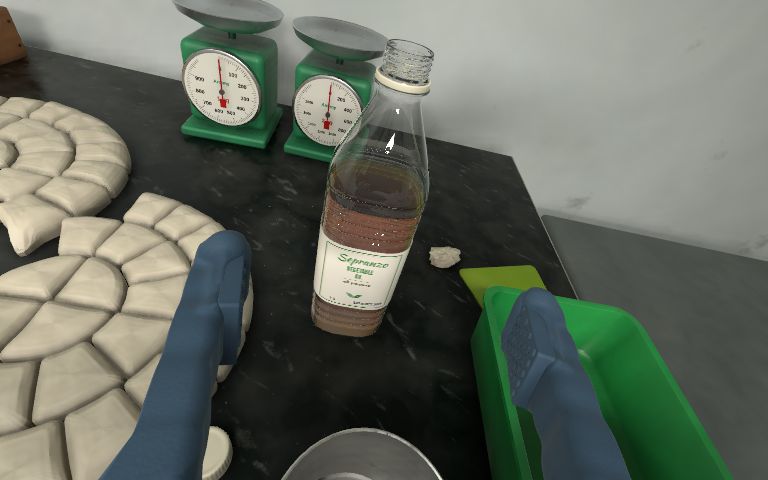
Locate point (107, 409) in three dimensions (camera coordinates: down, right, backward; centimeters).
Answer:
(12.2, -19.9, -24.6)

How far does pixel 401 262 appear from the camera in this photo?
0.291m

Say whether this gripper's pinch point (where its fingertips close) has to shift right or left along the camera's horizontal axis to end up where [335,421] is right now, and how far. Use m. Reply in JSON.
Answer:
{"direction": "left", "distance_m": 0.043}

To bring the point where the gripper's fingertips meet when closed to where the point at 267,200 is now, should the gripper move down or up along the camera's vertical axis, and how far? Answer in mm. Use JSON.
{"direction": "up", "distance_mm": 77}

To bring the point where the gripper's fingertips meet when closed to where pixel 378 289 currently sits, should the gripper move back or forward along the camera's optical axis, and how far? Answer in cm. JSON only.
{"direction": "forward", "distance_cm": 17.1}

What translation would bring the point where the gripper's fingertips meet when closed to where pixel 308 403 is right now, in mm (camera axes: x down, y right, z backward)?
(128, -68, -173)

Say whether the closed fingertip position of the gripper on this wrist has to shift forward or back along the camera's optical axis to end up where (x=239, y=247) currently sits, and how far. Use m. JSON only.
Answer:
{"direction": "back", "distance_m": 0.021}

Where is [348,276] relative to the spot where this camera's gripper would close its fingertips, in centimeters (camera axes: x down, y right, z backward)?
(1.2, -3.1, -15.9)

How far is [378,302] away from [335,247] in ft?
0.257

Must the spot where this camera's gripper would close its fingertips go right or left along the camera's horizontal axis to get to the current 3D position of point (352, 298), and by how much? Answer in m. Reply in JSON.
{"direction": "left", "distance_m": 0.029}

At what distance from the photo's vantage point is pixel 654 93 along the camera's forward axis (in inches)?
28.34

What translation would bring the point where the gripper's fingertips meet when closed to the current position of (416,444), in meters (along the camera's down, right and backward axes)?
(0.161, 0.029, -0.168)

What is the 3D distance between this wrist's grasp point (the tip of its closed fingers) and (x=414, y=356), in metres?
0.254

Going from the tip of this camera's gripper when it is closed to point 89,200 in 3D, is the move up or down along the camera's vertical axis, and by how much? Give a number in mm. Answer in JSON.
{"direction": "up", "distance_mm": 66}

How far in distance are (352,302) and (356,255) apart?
0.206ft

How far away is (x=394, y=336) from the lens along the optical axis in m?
0.376

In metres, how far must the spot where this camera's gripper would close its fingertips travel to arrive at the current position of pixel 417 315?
0.281

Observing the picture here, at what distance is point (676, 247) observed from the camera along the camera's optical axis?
2.813ft

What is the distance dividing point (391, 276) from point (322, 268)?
0.061 meters

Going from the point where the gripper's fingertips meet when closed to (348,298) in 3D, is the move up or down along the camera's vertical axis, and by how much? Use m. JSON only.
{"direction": "down", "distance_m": 0.034}
